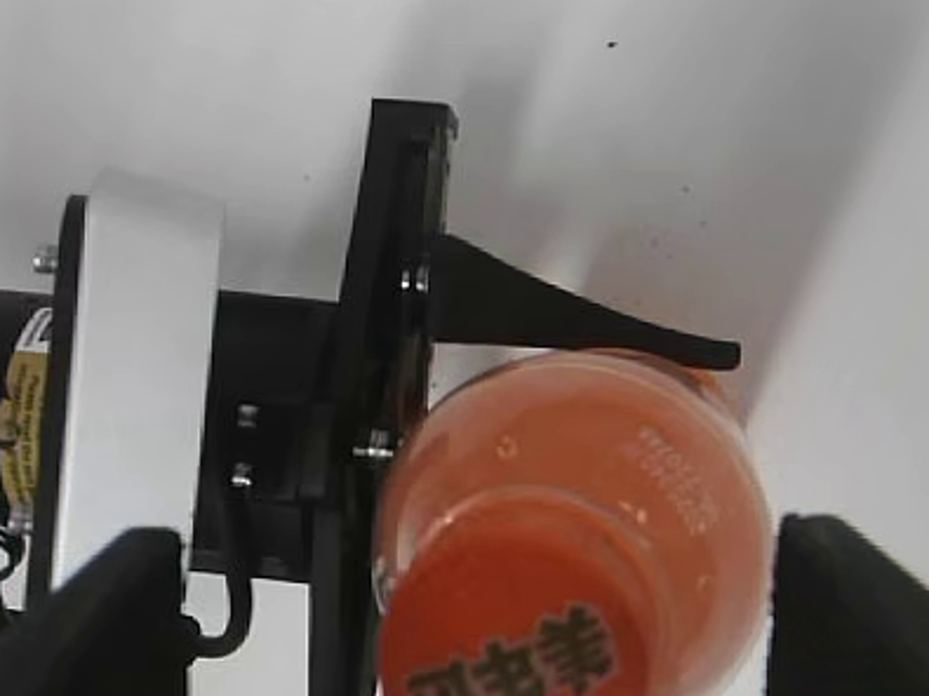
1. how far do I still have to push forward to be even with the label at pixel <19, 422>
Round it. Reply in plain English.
The gripper's remaining advance to be level with the label at pixel <19, 422> is 13 centimetres.
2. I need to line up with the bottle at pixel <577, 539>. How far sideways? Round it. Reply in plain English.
I need to move sideways to line up with the bottle at pixel <577, 539>, and the move is 1 centimetre right.
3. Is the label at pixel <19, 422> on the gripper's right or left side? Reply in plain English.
For alignment with the label at pixel <19, 422>, the direction of travel is left.
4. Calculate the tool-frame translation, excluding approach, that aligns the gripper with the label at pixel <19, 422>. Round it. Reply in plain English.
The in-plane displacement from the gripper axis to the label at pixel <19, 422> amounts to 10 centimetres to the left and 4 centimetres down.
